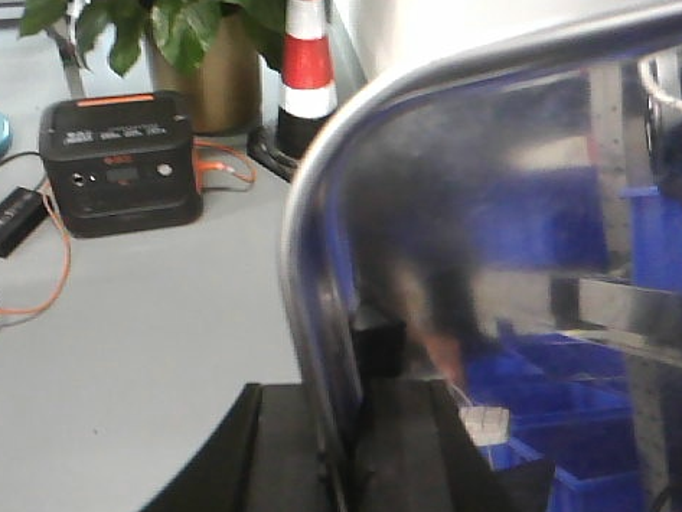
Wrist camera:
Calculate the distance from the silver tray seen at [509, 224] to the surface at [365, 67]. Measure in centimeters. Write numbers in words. One hundred seventy-seven centimetres.
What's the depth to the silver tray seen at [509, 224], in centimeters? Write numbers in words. Sixteen centimetres.
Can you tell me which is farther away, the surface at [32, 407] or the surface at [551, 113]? The surface at [32, 407].
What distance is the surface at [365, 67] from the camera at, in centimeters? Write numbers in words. One hundred eighty-five centimetres.
